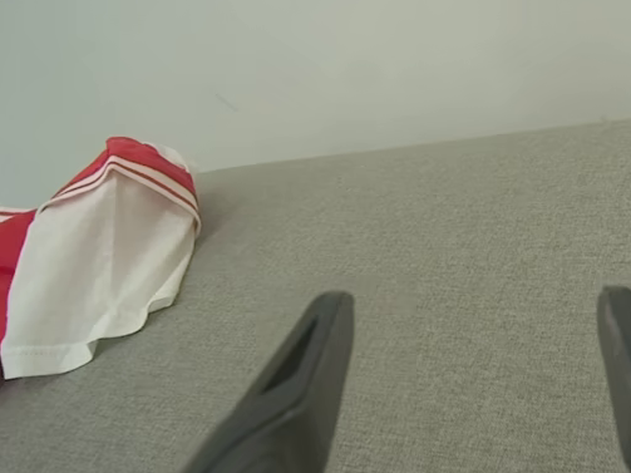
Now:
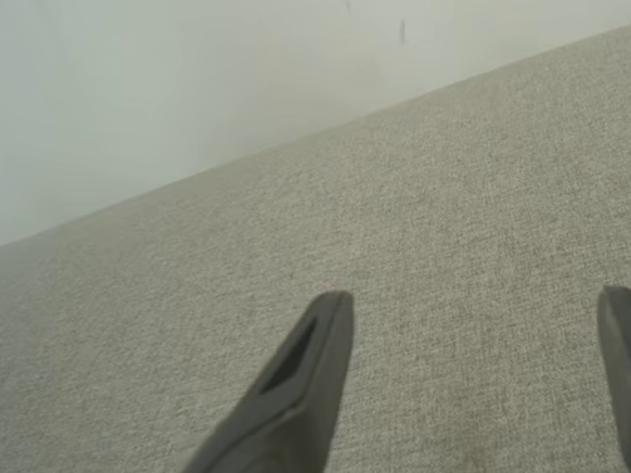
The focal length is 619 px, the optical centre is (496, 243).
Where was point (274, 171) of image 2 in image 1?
[629, 151]
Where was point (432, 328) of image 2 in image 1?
out of view
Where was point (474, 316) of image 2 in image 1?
out of view
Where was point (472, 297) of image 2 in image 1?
out of view
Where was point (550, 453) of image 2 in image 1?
out of view
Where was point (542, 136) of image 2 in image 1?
out of view
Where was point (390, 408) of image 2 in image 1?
out of view
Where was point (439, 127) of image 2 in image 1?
out of view
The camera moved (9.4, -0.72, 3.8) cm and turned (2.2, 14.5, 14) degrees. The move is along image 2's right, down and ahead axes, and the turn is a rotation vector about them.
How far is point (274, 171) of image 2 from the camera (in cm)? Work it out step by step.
In image 1: (629, 151)
Lens distortion: small
Corrected for the turn = (629, 151) rotated by (-2.2, -14.5, -14) degrees = (449, 167)
Parallax in x = 449 − 274 = 175 px
Pixels from centre = 449 − 496 = -47 px
Depth = (focal length × move right − pixels from centre × move ahead) / parallax = (619 × 9.4 − (-47) × 3.8) / 175 = (5818.6 − (-178.6)) / 175 = 5997.2 / 175 = 34.3 cm
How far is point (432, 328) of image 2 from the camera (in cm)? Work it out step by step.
In image 1: out of view, so can't triangulate
Estimated depth ≈ 19.2 cm
